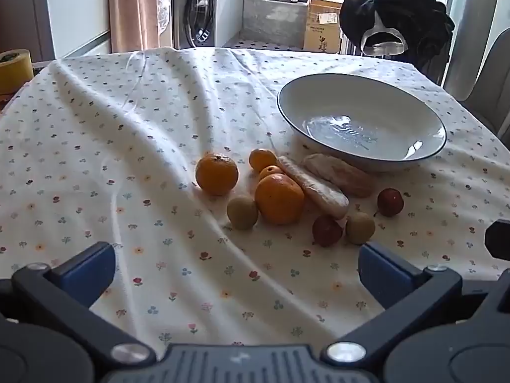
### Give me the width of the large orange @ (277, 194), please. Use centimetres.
4.1 centimetres.

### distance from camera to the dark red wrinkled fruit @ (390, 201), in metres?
0.320 metres.

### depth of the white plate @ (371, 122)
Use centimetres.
46.0 centimetres.

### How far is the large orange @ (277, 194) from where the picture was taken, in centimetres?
30.2 centimetres.

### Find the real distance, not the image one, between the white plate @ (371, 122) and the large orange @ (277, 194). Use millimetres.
225 millimetres.

